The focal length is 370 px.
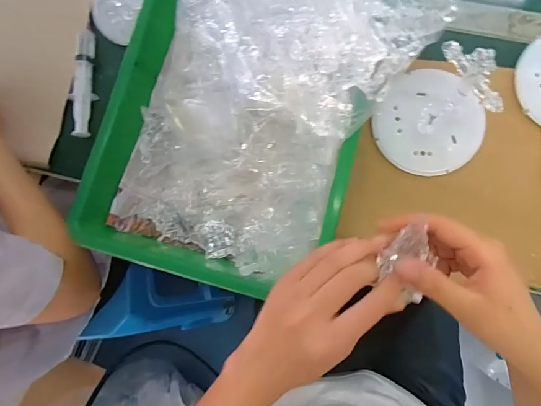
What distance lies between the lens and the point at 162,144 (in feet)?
1.514

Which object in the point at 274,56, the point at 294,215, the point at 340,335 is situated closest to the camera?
the point at 340,335

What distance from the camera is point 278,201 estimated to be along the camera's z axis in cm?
42.8

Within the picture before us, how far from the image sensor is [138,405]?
44.51 inches

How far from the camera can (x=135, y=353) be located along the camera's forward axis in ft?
3.615

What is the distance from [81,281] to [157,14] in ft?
1.072

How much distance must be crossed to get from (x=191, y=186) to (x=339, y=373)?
313 millimetres

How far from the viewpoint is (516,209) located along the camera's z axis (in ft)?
1.276

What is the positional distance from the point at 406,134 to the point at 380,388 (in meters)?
0.321

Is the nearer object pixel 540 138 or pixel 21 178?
pixel 540 138

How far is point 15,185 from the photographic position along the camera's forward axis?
468 millimetres

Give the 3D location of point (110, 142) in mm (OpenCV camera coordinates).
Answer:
(-167, -64, 411)

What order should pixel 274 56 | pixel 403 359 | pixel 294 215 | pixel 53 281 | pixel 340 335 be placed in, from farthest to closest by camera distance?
pixel 403 359 > pixel 53 281 > pixel 294 215 > pixel 274 56 > pixel 340 335

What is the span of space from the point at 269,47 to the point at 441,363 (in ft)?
1.528

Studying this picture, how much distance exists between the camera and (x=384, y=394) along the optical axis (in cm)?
44.4

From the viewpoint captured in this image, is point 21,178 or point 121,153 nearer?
point 121,153

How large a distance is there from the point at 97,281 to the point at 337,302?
38.2cm

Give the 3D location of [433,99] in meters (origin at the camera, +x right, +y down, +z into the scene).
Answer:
(0.196, -0.124, 0.418)

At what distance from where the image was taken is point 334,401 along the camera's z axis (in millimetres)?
430

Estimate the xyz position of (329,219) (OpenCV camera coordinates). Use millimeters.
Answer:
(59, 16, 356)

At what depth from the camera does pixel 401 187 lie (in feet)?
1.366

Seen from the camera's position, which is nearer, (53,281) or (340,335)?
(340,335)

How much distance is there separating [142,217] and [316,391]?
30.2cm
